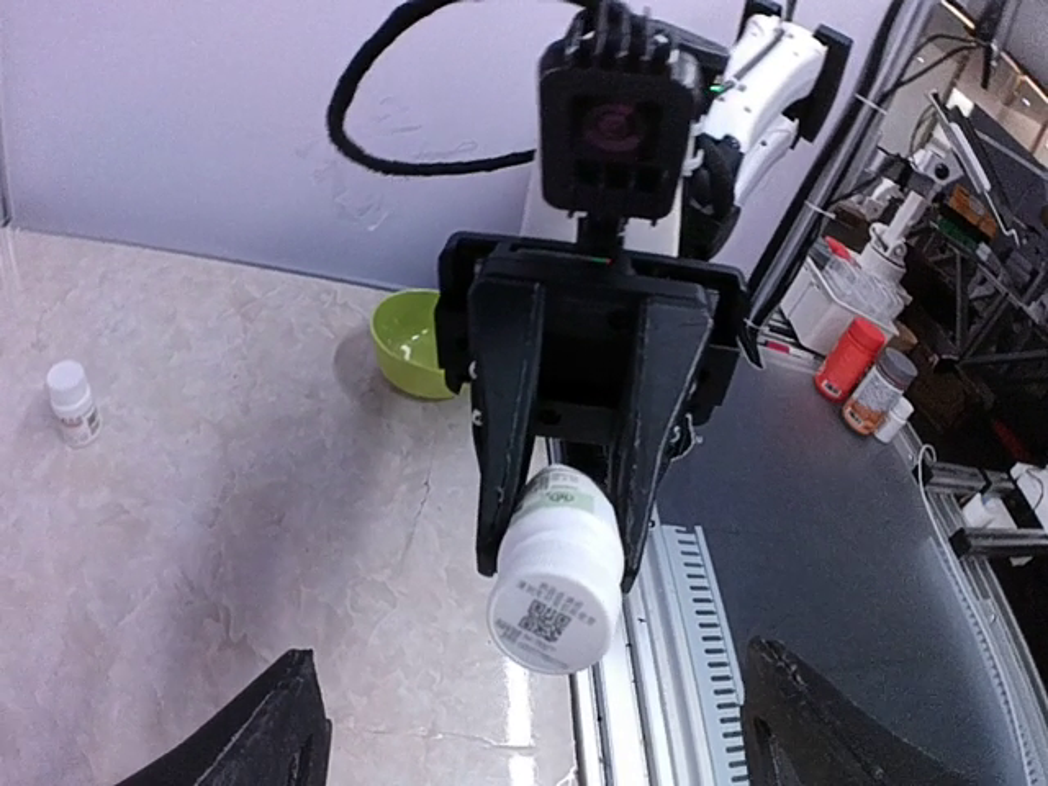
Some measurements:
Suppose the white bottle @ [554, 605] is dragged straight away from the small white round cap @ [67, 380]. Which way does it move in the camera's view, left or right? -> Right.
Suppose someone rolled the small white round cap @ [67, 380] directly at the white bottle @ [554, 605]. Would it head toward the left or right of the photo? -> Right.
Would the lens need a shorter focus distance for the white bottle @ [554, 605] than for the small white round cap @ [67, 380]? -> Yes.
